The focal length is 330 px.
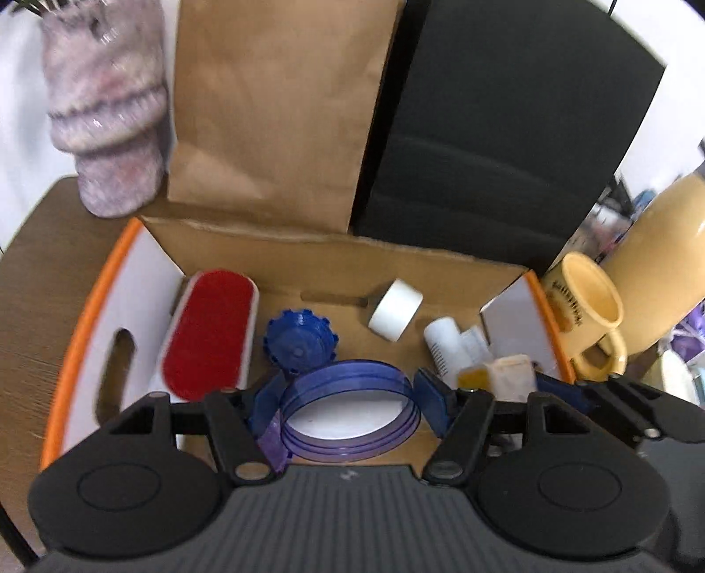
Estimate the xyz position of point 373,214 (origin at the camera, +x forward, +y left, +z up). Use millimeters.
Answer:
(316, -22, 78)

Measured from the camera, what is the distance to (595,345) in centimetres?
28.0

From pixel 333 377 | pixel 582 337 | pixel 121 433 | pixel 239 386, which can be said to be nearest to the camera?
pixel 121 433

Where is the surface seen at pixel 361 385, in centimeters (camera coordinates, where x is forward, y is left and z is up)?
(13.1, -0.4, -3.8)

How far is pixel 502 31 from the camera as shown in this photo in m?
0.173

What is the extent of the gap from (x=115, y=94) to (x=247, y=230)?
0.598 feet

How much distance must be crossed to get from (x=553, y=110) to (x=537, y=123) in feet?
0.070

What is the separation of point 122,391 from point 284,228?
22.7 centimetres

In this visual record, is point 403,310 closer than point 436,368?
Yes

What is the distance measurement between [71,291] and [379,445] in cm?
29.9

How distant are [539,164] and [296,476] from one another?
0.328 meters

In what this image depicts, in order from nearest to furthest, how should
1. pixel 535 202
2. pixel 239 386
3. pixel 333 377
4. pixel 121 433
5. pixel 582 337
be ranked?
pixel 121 433, pixel 333 377, pixel 239 386, pixel 582 337, pixel 535 202

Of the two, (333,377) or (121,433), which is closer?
(121,433)

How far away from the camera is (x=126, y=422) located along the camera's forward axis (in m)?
0.071

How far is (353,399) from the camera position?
0.452 feet

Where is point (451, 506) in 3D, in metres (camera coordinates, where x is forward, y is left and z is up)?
(0.048, -0.018, -0.038)

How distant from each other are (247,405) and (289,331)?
13.8cm

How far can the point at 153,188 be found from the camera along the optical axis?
1.013ft

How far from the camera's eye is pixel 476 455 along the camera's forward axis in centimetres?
6.4

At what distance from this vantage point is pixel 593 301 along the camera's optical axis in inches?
12.12

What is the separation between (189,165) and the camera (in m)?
0.304

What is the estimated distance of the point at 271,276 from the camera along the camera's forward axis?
26.4 centimetres

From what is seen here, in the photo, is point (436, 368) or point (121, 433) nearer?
point (121, 433)
